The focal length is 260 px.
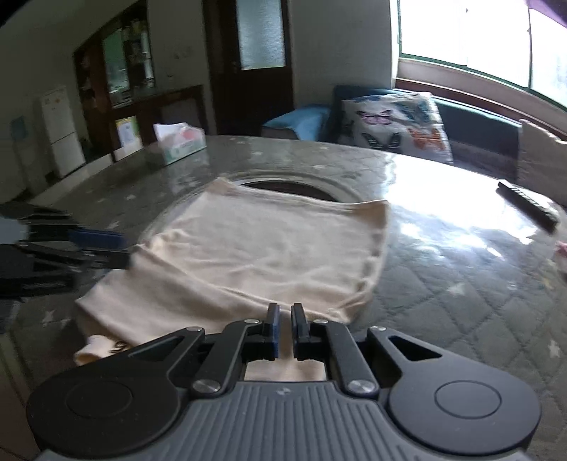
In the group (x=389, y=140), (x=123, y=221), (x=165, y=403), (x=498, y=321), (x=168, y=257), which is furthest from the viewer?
(x=389, y=140)

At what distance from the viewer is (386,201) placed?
32.8cm

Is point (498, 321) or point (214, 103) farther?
point (214, 103)

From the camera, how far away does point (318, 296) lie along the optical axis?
9.33 inches

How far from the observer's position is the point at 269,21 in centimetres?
180.2

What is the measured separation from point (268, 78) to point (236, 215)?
7.405ft

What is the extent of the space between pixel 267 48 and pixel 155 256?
258.7 cm

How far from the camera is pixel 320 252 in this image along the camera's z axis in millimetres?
289

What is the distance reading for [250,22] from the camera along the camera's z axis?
6.094 feet

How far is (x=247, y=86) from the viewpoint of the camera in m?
2.197

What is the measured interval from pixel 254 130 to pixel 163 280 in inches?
97.42

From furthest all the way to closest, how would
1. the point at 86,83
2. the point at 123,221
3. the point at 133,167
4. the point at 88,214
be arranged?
1. the point at 86,83
2. the point at 133,167
3. the point at 88,214
4. the point at 123,221

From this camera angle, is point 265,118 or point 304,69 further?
point 265,118

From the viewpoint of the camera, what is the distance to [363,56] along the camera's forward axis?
1479 millimetres

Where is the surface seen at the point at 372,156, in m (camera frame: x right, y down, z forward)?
(0.191, -0.191, 0.518)

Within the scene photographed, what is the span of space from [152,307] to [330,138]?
1.648m

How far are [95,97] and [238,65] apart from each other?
282.2cm

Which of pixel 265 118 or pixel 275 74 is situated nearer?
pixel 275 74

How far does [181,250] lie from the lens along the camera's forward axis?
12.12 inches

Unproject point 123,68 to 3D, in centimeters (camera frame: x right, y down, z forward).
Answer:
(-272.8, -305.5, 315.6)

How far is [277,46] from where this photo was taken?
1.948m

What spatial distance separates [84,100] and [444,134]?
5.131 metres

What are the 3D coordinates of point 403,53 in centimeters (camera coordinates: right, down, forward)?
(114.4, -182.0, 180.3)
